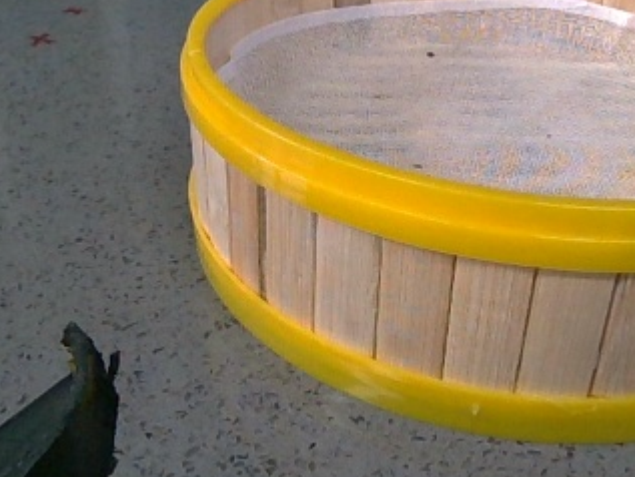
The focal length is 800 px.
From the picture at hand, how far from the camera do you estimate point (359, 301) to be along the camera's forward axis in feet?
0.637

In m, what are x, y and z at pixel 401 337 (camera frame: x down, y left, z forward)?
(0.024, -0.021, 0.193)

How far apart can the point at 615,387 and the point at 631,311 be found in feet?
0.075

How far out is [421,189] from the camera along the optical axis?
17.2 centimetres

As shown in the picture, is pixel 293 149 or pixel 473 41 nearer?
pixel 293 149

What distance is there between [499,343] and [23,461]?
0.414 feet

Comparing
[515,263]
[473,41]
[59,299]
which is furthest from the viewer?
[473,41]

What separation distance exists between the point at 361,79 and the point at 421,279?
154 mm

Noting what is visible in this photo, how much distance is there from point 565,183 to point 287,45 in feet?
0.417

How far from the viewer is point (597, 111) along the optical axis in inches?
11.73

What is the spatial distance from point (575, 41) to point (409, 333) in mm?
208

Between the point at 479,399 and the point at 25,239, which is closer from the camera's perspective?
the point at 479,399

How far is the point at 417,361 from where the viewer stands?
196 mm

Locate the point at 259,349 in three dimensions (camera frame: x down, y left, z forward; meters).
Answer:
(0.031, 0.016, 0.225)

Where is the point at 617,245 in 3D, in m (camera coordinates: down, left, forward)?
(0.001, -0.063, 0.165)

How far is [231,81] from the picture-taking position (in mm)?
274

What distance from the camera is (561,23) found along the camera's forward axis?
0.347 metres

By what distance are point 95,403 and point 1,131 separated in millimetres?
273

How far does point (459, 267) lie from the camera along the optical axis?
0.176 metres

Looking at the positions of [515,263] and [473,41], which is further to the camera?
[473,41]

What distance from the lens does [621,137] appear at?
0.278 metres

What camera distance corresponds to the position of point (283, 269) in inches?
8.16

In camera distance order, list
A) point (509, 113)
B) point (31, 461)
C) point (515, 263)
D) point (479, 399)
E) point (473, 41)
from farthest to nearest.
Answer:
point (473, 41)
point (509, 113)
point (479, 399)
point (515, 263)
point (31, 461)
